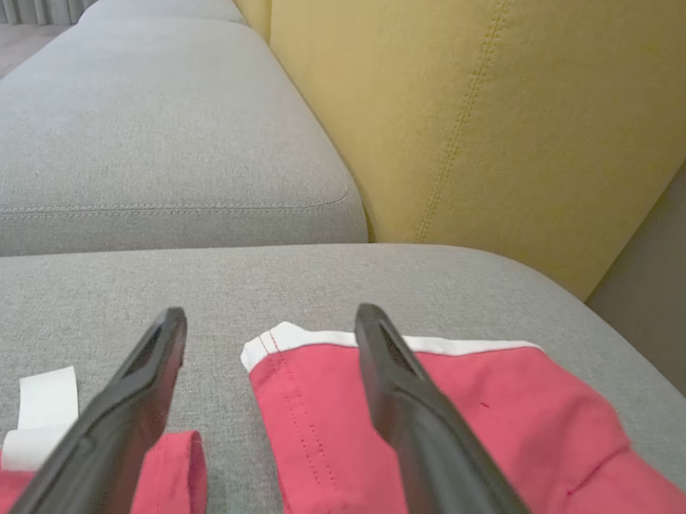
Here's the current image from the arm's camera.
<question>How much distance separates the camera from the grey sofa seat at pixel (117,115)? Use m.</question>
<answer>0.505</answer>
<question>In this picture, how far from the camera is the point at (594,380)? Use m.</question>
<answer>0.280</answer>
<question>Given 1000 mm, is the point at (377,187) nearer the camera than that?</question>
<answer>yep</answer>
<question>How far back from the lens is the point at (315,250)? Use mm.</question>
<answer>361</answer>
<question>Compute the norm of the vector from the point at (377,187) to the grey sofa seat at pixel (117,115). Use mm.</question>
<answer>339</answer>
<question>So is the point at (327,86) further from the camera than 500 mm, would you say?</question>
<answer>yep</answer>
